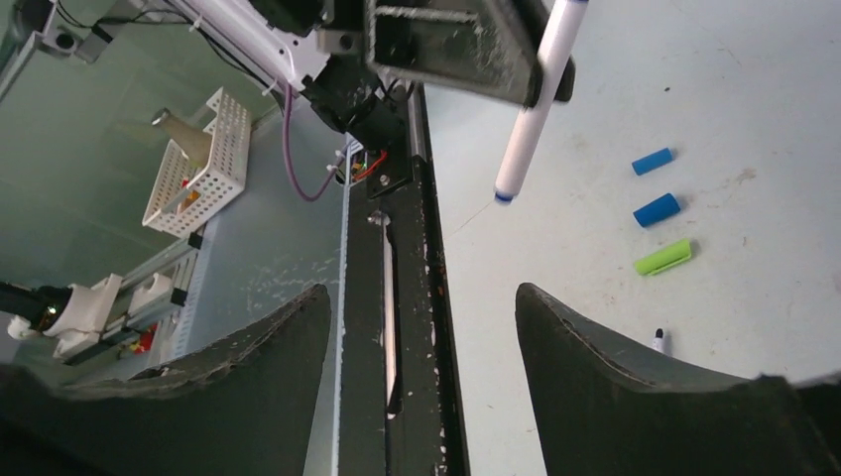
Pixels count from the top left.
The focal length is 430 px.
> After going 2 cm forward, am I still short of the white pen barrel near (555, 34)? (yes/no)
yes
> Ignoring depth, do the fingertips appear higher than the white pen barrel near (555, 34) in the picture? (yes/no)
no
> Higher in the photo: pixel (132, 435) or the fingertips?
the fingertips
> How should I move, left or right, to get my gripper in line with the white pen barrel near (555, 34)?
right
